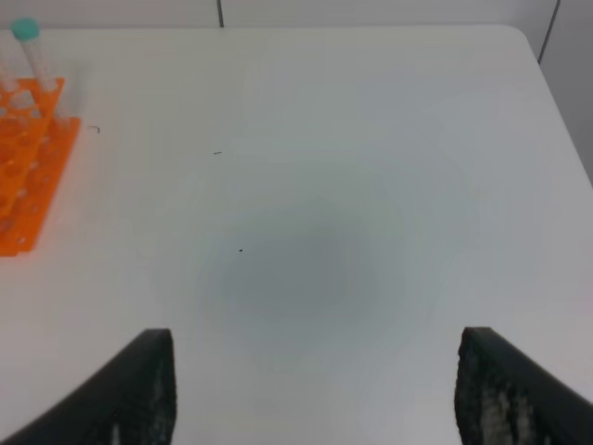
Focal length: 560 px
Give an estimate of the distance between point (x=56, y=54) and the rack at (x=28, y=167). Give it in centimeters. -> 26.5
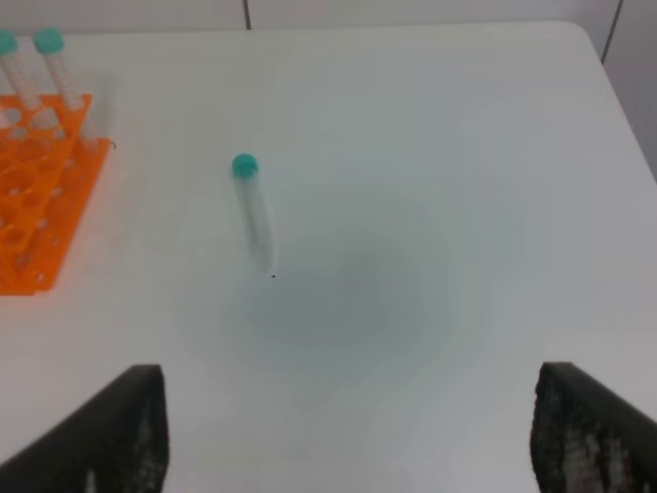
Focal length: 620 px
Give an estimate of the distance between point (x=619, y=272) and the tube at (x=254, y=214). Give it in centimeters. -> 27.7
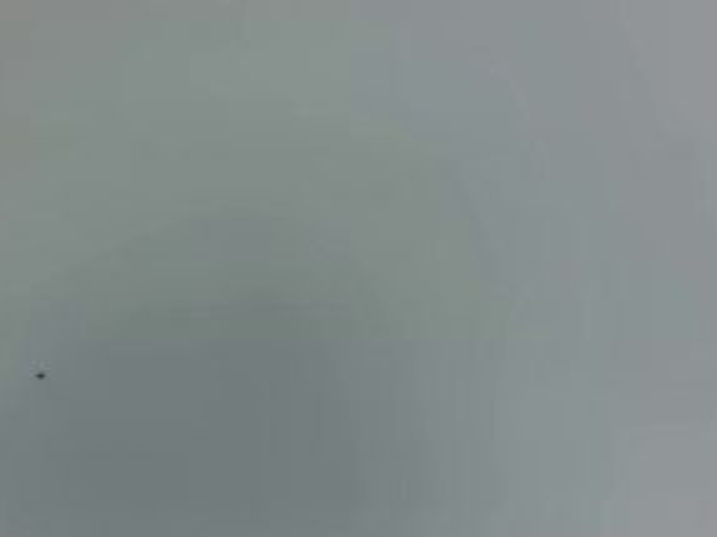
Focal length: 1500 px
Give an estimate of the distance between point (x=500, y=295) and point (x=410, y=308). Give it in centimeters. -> 2.9
